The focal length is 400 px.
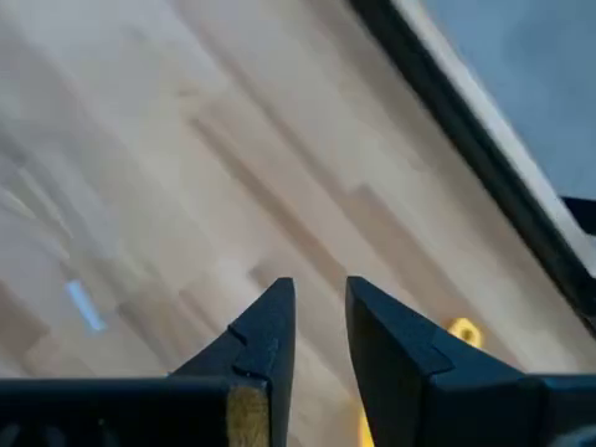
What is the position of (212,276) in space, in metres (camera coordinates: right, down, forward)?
(-0.064, 0.040, 0.302)

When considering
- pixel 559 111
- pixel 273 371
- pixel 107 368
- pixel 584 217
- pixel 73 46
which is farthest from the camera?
pixel 559 111

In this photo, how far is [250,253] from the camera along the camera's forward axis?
30.3 cm

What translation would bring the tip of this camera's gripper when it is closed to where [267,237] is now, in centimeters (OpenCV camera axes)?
(-3.0, -0.8, 19.3)

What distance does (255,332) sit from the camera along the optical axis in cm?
7.2

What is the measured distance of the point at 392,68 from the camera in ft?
0.968

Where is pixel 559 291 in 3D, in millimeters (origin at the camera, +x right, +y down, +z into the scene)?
(215, 56, 336)

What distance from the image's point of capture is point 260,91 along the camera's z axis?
28.8 centimetres

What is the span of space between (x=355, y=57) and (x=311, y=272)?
162 mm

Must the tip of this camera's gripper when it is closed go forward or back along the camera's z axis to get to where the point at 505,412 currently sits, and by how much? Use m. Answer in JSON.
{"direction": "back", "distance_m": 0.066}

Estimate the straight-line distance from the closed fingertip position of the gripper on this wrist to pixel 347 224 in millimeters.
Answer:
202

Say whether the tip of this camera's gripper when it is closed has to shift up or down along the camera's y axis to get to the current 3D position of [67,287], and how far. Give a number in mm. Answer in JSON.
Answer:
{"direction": "down", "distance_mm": 28}

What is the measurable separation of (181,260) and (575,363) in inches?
13.41

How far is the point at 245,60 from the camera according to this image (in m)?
0.284

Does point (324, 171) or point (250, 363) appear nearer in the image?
point (250, 363)

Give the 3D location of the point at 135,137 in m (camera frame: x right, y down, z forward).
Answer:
(-0.115, -0.061, 0.282)

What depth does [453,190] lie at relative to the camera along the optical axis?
0.314 meters

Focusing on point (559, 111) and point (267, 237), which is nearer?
point (267, 237)

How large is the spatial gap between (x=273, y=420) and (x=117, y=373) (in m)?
0.288

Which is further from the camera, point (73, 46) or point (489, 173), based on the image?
point (489, 173)

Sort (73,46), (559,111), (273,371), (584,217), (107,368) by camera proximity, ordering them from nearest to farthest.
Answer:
(273,371)
(73,46)
(107,368)
(584,217)
(559,111)

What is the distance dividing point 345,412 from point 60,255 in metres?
0.254

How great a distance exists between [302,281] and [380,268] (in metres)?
0.062

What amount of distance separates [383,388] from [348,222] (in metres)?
0.233

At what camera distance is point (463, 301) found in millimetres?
328

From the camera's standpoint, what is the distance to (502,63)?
116.5 centimetres

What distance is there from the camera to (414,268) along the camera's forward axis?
0.319 m
